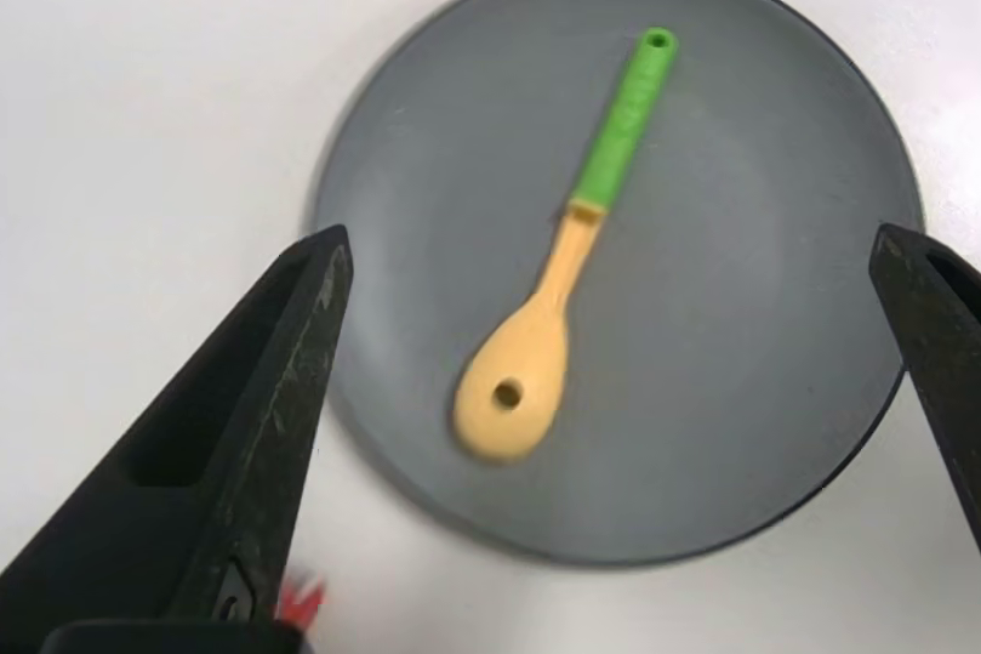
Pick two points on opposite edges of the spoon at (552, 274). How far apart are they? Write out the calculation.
True span ≈ 17.3 cm
Edge pixels: (486, 459), (637, 41)
Span in pixels = √((637 − 486)² + (459 − 41)²) = 444 px
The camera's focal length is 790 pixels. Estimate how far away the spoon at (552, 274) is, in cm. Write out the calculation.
Distance from the camera = focal length × true span ÷ span in pixels = 790 × 17.3 ÷ 444 = 30.8 cm
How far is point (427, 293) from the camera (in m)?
0.312
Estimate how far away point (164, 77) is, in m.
0.350
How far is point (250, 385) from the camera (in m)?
0.085
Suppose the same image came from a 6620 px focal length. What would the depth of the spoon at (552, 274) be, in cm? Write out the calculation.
Distance from the camera = focal length × true span ÷ span in pixels = 6620 × 17.3 ÷ 444 = 257.9 cm
